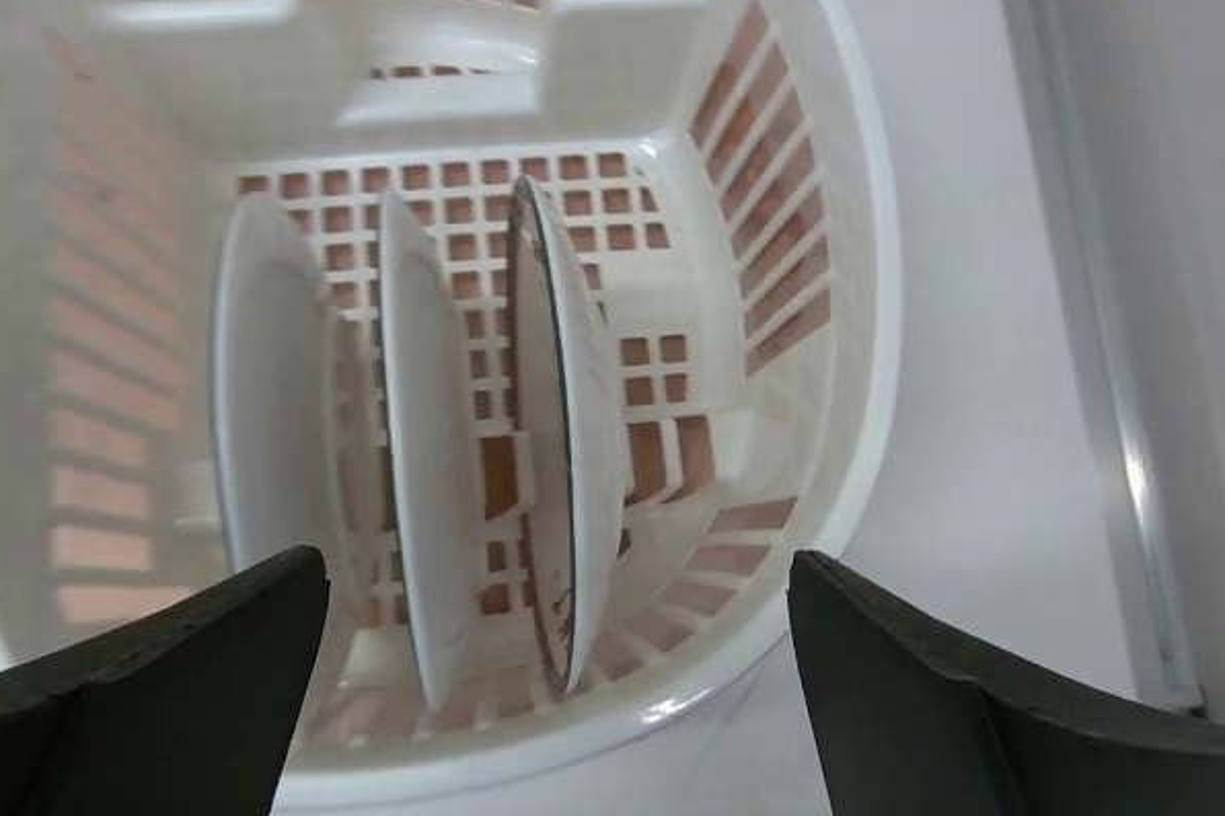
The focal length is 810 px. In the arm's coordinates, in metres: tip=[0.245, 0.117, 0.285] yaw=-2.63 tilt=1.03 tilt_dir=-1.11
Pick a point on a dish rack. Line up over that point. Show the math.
Dish rack: at (693, 116)
Going straight down, the gripper lands at: (539, 583)
Offset right in the image: about 0.078 m
Offset up in the image: about 0.242 m
Image right, in the arm's axes = (cos(yaw), sin(yaw)) = (cos(-2.63), sin(-2.63)) = (-0.872, -0.490)
Image up, in the arm's axes = (-sin(yaw), cos(yaw)) = (0.490, -0.872)
Move = offset right * image right + offset up * image up = 0.078 * (-0.872, -0.490) + 0.242 * (0.490, -0.872) = (0.051, -0.249) m
Goal = tip + move = (0.245, 0.117) + (0.051, -0.249) = (0.296, -0.132) m
Length of the move = sqrt(0.051^2 + (-0.249)^2) = 0.254 m
Lined up to begin with (within 0.02 m)? 0.254 >= 0.02, so no
